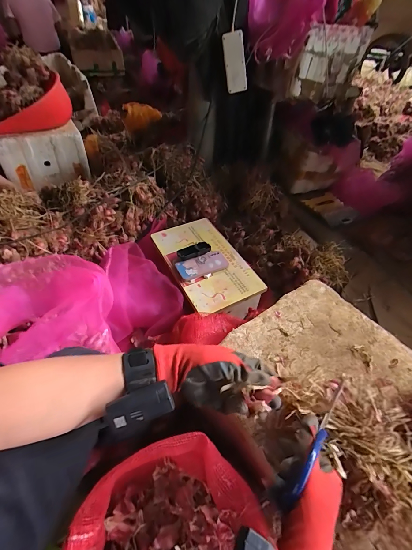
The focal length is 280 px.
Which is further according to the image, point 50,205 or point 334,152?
point 334,152

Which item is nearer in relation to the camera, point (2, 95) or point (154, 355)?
point (154, 355)

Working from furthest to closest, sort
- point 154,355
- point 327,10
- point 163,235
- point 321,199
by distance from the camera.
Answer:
point 321,199
point 327,10
point 163,235
point 154,355

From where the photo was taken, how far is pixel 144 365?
332 millimetres

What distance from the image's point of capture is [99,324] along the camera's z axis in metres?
0.57

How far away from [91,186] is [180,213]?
0.35 m

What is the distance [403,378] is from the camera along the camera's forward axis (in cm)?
55.0

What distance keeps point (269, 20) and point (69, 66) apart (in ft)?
3.94

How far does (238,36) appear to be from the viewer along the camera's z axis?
3.301 ft

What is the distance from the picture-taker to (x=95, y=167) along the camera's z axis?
165.3 cm

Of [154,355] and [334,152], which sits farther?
[334,152]

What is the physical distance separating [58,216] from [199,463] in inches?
36.02

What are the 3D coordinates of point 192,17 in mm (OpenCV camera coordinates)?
(-45, -891, 958)

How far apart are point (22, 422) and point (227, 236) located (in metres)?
1.00

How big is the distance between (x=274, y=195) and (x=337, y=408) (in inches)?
41.87

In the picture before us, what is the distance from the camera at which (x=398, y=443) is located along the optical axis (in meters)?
0.40

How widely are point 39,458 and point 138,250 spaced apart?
0.68 m

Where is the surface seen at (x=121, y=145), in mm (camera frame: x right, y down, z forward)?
(-531, -811, 1741)

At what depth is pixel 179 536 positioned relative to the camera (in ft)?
1.30

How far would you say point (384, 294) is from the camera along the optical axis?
113.4cm

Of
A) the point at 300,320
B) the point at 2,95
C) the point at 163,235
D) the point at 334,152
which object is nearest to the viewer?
the point at 300,320

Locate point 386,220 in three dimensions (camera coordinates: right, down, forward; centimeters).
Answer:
(91.7, -27.7, 140.6)

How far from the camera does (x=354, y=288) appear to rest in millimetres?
1138
